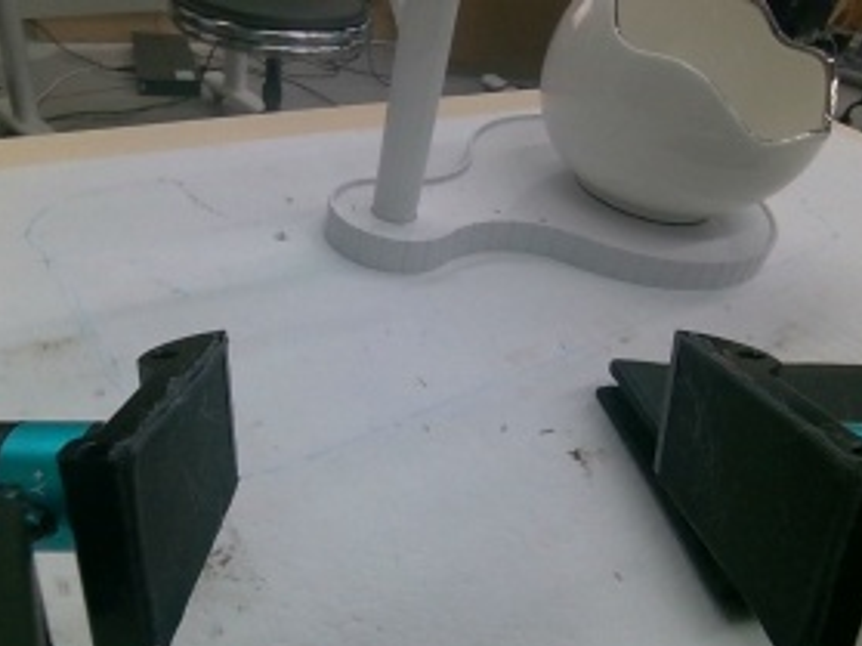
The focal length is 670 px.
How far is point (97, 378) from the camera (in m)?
0.21
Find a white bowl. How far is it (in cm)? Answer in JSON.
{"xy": [687, 100], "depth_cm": 26.9}
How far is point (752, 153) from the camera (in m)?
0.28
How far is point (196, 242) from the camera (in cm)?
27.9
